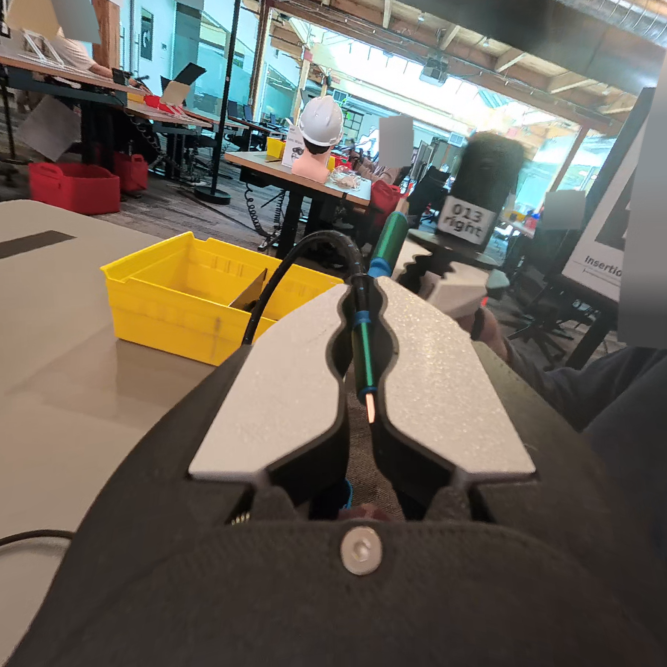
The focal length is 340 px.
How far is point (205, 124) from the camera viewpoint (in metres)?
3.627

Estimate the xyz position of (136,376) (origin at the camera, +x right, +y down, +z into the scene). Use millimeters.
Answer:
(-234, 48, 446)

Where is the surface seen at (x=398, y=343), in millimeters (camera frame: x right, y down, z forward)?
(18, 2, 93)

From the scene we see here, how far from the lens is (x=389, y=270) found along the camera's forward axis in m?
0.144

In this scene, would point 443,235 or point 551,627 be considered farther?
point 443,235

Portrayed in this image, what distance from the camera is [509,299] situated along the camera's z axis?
11.958ft

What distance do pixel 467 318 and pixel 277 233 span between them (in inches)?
124.44

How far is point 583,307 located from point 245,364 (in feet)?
10.789

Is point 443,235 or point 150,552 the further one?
point 443,235

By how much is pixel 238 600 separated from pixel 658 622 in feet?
0.181

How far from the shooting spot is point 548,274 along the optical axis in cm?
58.0

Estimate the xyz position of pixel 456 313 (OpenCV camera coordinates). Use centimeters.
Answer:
(6.5, -1.2, 17.4)

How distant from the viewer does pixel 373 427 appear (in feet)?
0.279

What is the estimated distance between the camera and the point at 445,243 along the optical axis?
25.2cm

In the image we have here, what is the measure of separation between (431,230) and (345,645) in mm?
4065

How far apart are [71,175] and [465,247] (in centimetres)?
322.2

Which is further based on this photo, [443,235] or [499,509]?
[443,235]

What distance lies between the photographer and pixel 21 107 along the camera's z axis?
322.8cm

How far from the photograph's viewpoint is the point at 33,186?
7.853ft

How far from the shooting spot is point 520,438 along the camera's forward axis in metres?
0.067

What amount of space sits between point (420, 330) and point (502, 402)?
3.0cm
